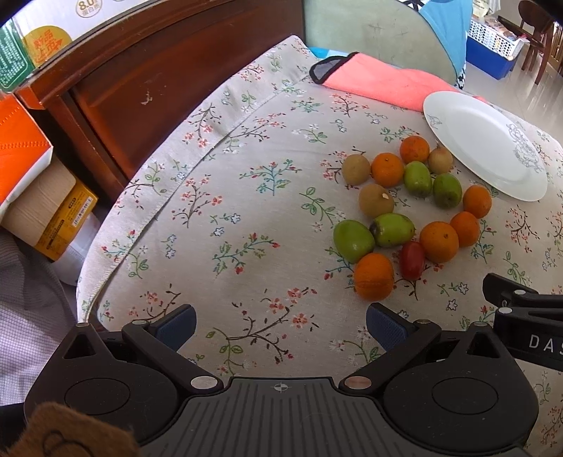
Looking through the camera, the floral tablecloth at <246, 197> is about 24cm away.
From the lens, the dark wooden cabinet at <141, 76> is about 20cm away.
From the lens, the spot at <238, 306> is about 19cm away.
The pink cloth at <380, 80> is at a depth of 29cm.
Along the camera's viewing axis, the white plate at <486, 141> is 25cm out.
The distance from the camera to the spot at <413, 81> is 29cm.
